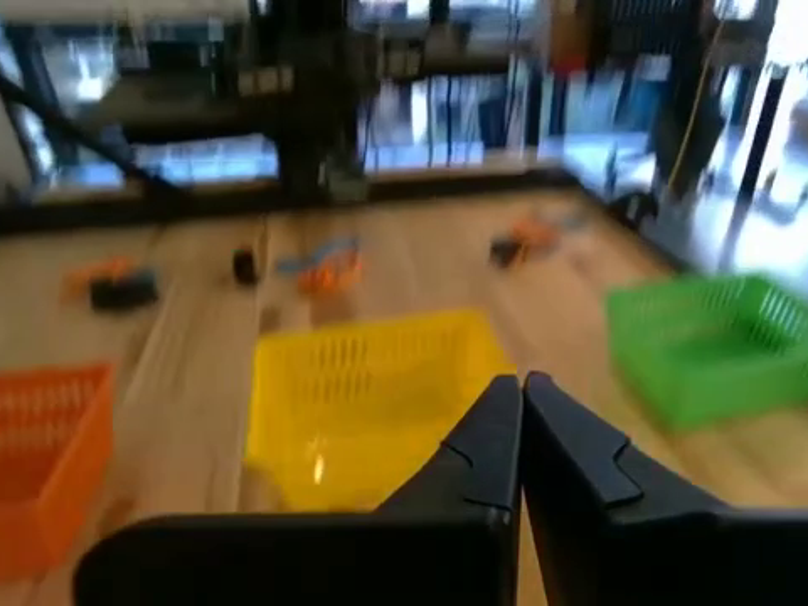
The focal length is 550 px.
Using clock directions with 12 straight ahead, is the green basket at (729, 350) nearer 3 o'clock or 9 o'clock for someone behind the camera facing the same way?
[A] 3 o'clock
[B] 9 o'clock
[A]
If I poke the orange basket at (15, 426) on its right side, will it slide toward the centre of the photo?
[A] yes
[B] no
[B]
